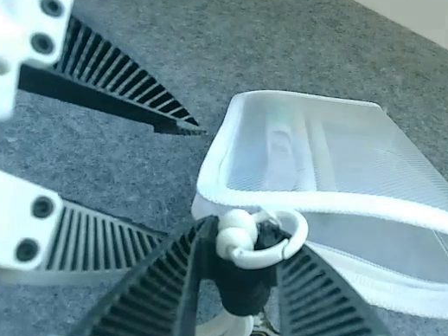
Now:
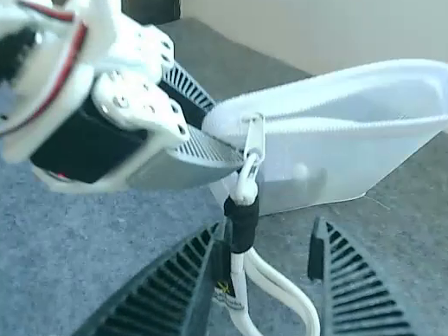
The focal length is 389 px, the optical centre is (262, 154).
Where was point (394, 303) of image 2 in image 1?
on the gripper
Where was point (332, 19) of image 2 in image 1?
out of view
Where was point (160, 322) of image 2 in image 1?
on the gripper
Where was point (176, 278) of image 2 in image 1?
on the gripper
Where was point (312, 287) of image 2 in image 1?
hidden
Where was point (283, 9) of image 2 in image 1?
out of view
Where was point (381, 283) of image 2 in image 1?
on the gripper
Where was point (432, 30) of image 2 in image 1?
out of view
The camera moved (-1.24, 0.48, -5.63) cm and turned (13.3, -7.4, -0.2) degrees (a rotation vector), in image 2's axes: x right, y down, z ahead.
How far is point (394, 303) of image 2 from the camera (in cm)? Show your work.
Same point in image 1: it moves with the camera, so can't triangulate
Depth by eye: about 8.6 cm
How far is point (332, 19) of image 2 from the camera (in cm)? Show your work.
Same point in image 1: out of view, so can't triangulate
Depth by eye: about 58.0 cm
